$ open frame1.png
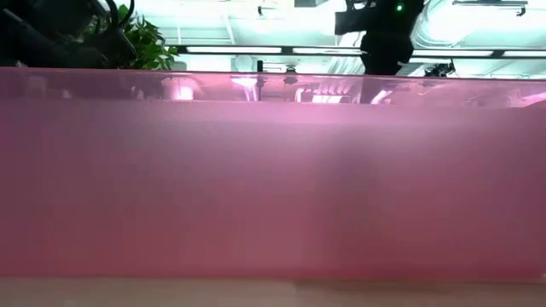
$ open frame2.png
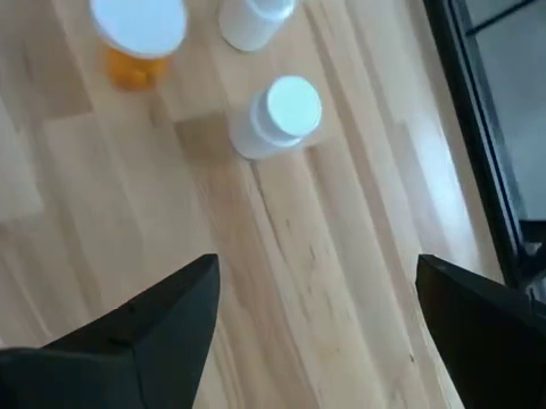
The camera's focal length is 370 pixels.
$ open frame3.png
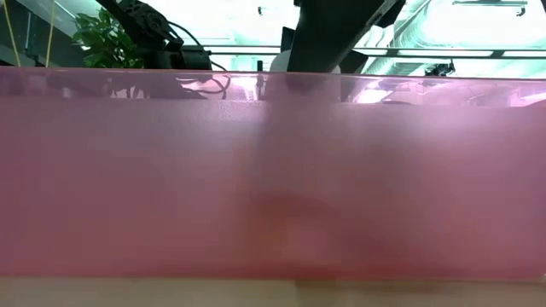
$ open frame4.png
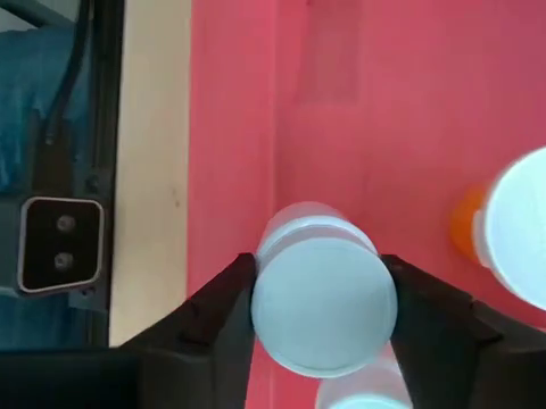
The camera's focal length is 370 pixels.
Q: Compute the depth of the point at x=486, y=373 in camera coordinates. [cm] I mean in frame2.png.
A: 7.4 centimeters.
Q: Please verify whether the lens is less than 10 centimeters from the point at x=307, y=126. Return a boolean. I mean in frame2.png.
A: False
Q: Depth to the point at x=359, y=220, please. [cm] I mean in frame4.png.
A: 17.1 centimeters.
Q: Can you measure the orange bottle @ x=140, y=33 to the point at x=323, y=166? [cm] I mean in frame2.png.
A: 16.6 centimeters.
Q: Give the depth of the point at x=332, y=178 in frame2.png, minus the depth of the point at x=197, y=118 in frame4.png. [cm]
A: 10.6 centimeters.
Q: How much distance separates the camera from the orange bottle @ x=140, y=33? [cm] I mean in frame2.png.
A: 18.6 centimeters.
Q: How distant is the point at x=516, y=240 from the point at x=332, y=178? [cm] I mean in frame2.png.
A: 22.4 centimeters.
